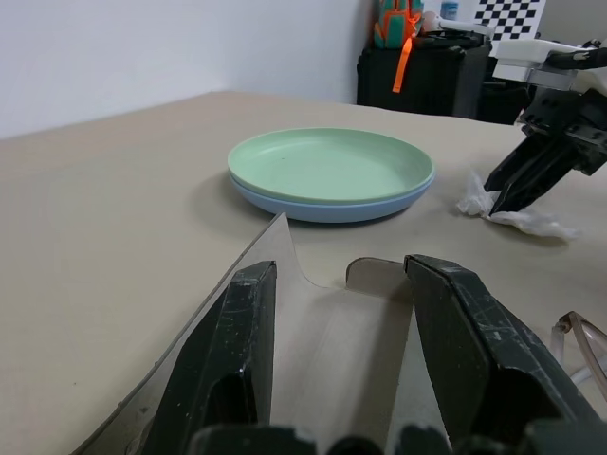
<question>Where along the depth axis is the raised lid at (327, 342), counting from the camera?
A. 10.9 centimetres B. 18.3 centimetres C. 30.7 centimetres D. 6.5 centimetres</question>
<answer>B</answer>
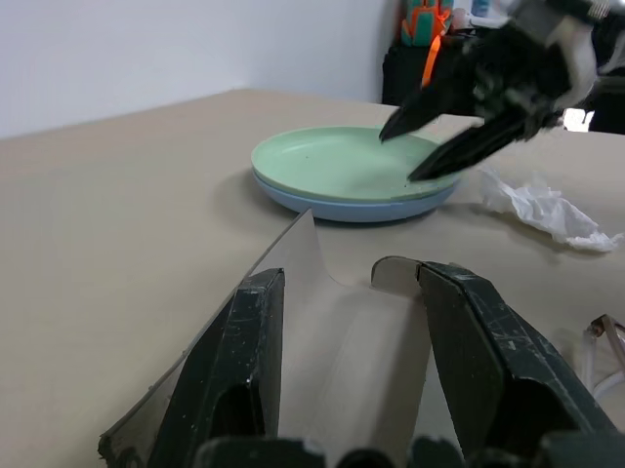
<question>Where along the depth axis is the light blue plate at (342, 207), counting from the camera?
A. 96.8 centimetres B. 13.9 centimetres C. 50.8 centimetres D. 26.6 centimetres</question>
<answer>D</answer>
